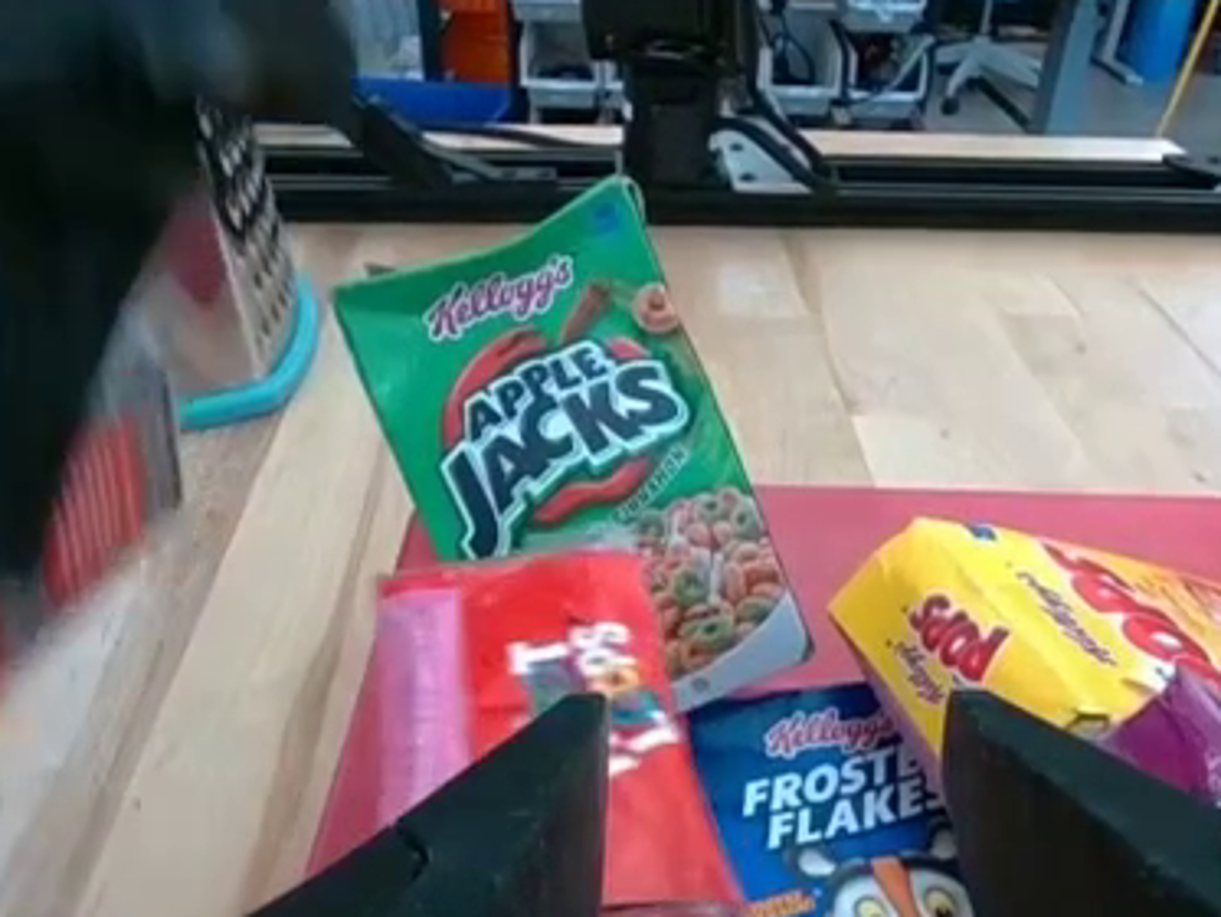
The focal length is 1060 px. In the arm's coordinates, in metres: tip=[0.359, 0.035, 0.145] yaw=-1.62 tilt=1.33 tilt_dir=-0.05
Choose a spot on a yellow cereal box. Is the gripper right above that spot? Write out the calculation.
Yellow cereal box: at (1032, 617)
Where the gripper would land: (754, 910)
Error right in the picture ≈ 0.065 m
Error up in the picture ≈ 0.092 m
Picture right, in the arm's axes = (cos(yaw), sin(yaw)) = (cos(-1.62), sin(-1.62)) = (-0.049, -0.999)
Picture up, in the arm's axes = (-sin(yaw), cos(yaw)) = (0.999, -0.049)
Move = error right · picture right + error up · picture up = 0.065 · (-0.049, -0.999) + 0.092 · (0.999, -0.049) = (0.089, -0.069) m
New position = tip + move = (0.359, 0.035) + (0.089, -0.069) = (0.448, -0.034) m
Length of the move = √(0.089² + (-0.069)²) = 0.113 m
Lined up (within 0.02 m)? 0.113 ≥ 0.02, so no
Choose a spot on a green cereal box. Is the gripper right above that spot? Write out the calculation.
Green cereal box: at (522, 352)
Where the gripper would land: (754, 910)
Error right in the picture ≈ -0.043 m
Error up in the picture ≈ 0.143 m
Picture right, in the arm's axes = (cos(yaw), sin(yaw)) = (cos(-1.62), sin(-1.62)) = (-0.049, -0.999)
Picture up, in the arm's axes = (-sin(yaw), cos(yaw)) = (0.999, -0.049)
Move = error right · picture right + error up · picture up = -0.043 · (-0.049, -0.999) + 0.143 · (0.999, -0.049) = (0.145, 0.036) m
New position = tip + move = (0.359, 0.035) + (0.145, 0.036) = (0.504, 0.071) m
Length of the move = √(0.145² + 0.036²) = 0.149 m
Lined up (within 0.02 m)? 0.149 ≥ 0.02, so no
